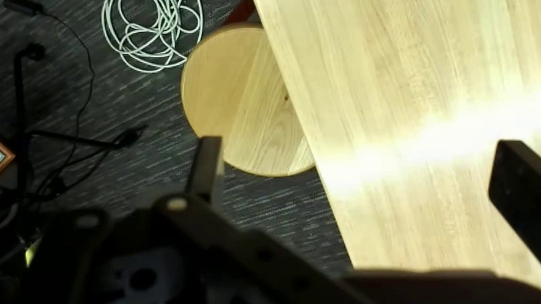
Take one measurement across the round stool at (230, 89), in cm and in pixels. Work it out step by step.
Real size ≈ 31.5 cm
Edge pixels: (210, 35), (264, 175)
Size in the image = sqrt((264 - 210)^2 + (175 - 35)^2) = 150 px
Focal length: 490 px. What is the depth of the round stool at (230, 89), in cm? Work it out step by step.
Distance from the camera = focal length * real size / size in the image = 490 * 31.5 / 150 = 102.9 cm
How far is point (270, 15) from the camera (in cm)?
52.4
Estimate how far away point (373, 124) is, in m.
0.55
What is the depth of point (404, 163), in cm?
55.8
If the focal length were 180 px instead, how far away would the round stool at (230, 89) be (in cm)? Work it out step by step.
Distance from the camera = focal length * real size / size in the image = 180 * 31.5 / 150 = 37.8 cm
